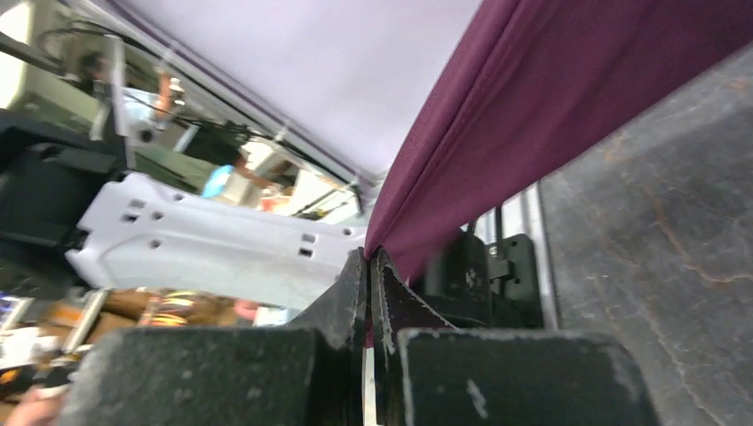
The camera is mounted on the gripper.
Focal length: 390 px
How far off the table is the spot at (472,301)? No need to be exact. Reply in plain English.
It's 0.12 m up.
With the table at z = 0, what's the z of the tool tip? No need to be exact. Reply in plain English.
The drop is 0.23 m.
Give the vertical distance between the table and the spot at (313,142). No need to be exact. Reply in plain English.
Its height is 0.13 m.
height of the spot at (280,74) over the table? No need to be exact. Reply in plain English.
Its height is 0.22 m.
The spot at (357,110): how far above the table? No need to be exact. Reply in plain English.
It's 0.12 m up.
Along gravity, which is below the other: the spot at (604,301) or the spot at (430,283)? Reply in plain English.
The spot at (604,301) is lower.
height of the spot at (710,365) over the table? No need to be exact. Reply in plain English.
It's 0.00 m up.
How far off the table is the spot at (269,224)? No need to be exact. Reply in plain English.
It's 0.23 m up.
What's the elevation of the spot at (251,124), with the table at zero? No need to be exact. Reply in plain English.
It's 0.22 m up.
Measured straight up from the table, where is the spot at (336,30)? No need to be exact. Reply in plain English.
It's 0.21 m up.
